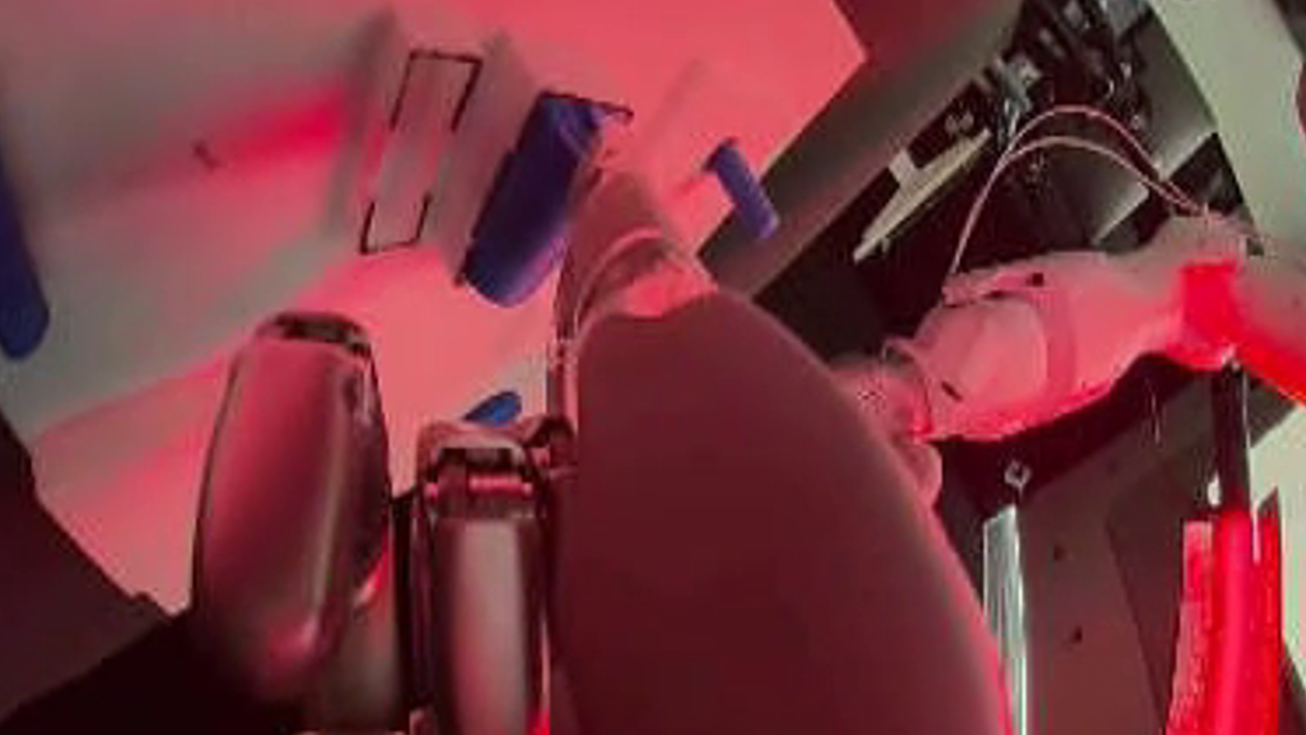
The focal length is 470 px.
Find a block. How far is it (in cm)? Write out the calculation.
Location: (537, 190)
Endpoints: (497, 303), (570, 95)
Size in pixels = √((570 − 497)² + (303 − 95)²) = 220 px
True size ≈ 6.1 cm
Depth = focal length × true size ÷ size in pixels = 470 × 6.1 ÷ 220 = 13.0 cm
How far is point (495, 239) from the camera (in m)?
0.137
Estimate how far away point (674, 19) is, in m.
0.143
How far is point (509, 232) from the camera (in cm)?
13.6
